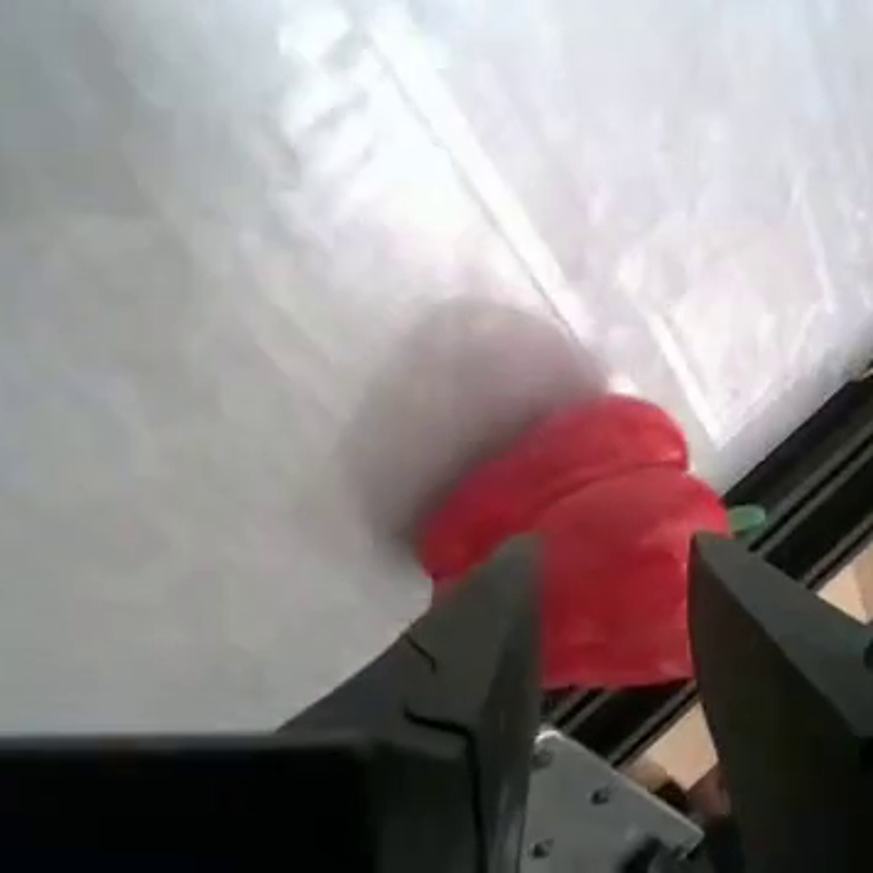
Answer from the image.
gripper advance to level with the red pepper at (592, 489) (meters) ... 0.063
